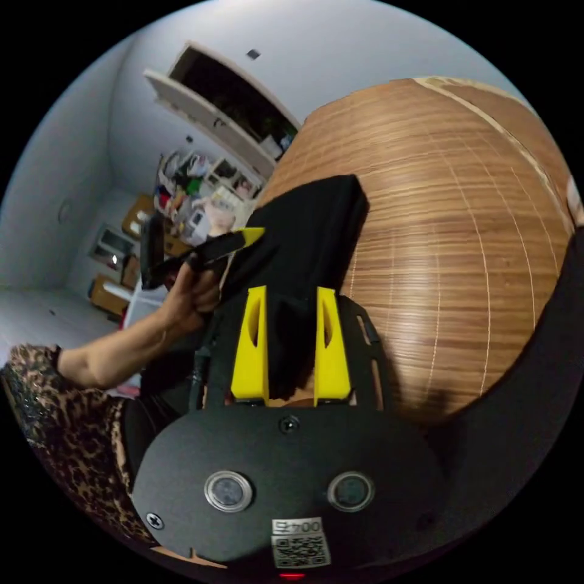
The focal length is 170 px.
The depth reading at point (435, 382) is 135 millimetres.
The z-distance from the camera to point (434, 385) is 135 millimetres.
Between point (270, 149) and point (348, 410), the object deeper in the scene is point (270, 149).
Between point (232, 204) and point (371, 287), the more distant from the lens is point (232, 204).
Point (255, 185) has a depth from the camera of 2306 millimetres.
